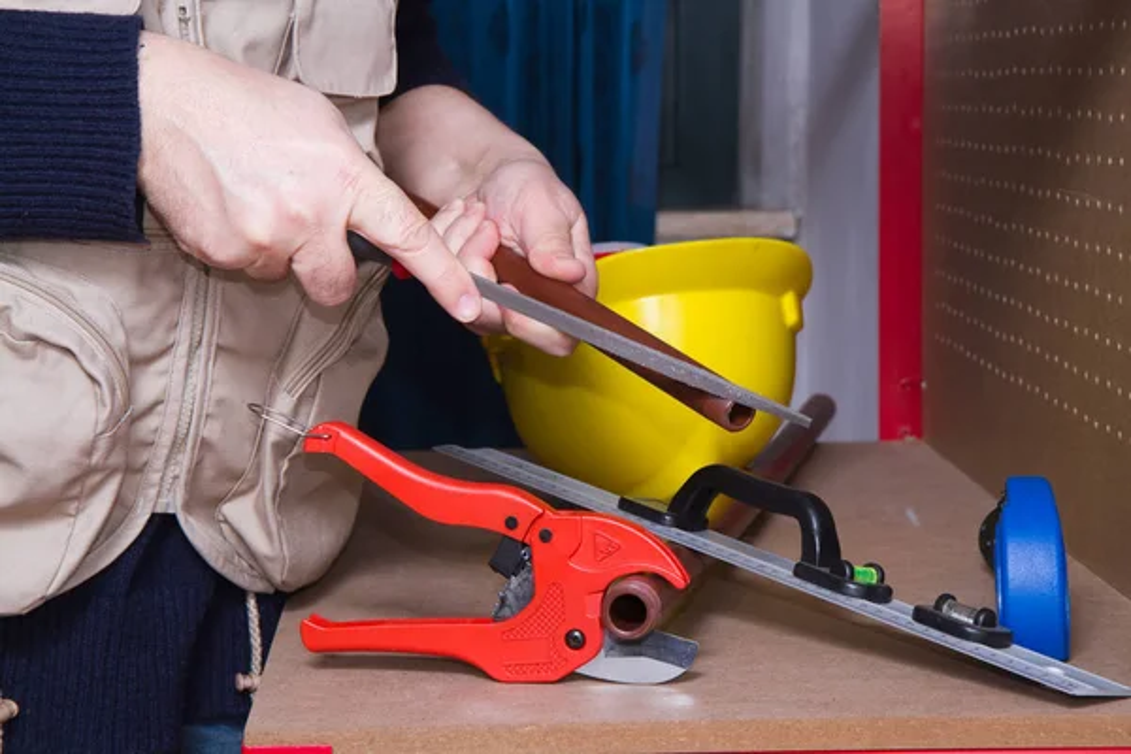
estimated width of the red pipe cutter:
8.6 centimetres
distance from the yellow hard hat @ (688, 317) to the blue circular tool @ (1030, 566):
28.0 centimetres
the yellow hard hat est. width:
19.6 centimetres
